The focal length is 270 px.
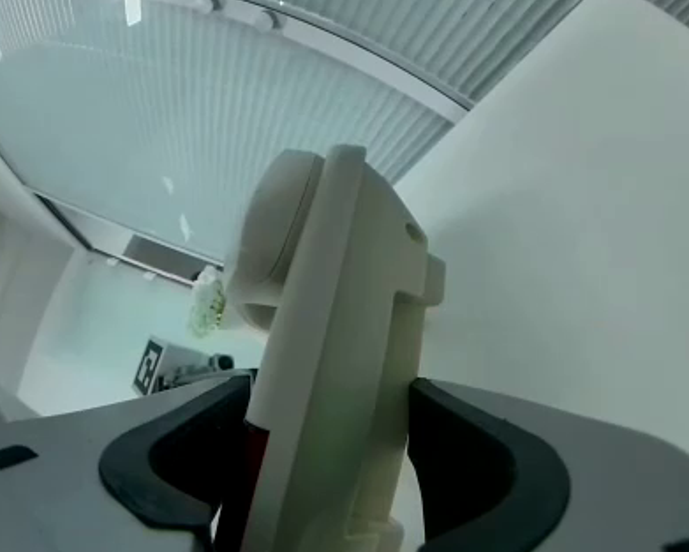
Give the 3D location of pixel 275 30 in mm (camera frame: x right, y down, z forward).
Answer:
(-86, -315, 254)

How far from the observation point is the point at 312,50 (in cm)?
30.4

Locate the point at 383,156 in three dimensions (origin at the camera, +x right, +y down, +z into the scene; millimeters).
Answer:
(77, -229, 478)

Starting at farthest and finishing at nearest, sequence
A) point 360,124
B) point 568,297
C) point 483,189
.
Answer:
point 360,124, point 483,189, point 568,297

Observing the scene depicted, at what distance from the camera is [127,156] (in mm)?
535

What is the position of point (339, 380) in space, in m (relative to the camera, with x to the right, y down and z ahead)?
(-0.001, 0.033, 0.081)

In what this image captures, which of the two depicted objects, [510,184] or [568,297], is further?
[510,184]

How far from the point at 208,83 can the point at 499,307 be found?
537mm

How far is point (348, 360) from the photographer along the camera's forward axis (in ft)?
0.276

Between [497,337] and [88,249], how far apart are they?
2358 millimetres

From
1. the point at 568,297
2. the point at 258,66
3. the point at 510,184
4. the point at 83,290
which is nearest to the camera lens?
the point at 568,297

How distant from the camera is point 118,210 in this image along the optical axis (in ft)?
2.652

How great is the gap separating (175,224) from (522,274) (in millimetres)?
1000

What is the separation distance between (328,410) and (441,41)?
43.6 cm

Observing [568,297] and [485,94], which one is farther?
[485,94]

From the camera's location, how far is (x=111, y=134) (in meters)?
0.467

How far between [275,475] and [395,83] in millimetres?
444

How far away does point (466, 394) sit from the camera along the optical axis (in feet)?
0.296

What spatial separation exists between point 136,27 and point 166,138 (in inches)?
10.09

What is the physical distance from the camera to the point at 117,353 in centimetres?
141.7

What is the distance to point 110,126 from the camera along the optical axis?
44.0 cm

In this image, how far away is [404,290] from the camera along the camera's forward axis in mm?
104

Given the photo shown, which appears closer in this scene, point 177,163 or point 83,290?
point 177,163
